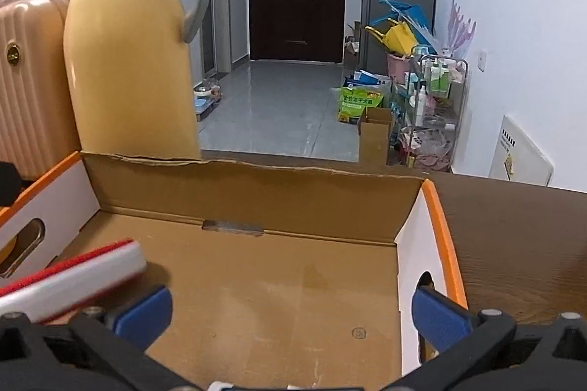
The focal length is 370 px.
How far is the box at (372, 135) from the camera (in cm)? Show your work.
Real span: about 16.9 cm
Edge pixels: (359, 134), (389, 137)
Span in pixels = sqrt((389 - 359)^2 + (137 - 134)^2) = 30 px
Distance from the camera = focal length * real span / span in pixels = 370 * 16.9 / 30 = 208.4 cm
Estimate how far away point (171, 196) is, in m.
0.330
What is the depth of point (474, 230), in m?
0.339
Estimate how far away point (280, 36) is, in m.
4.262
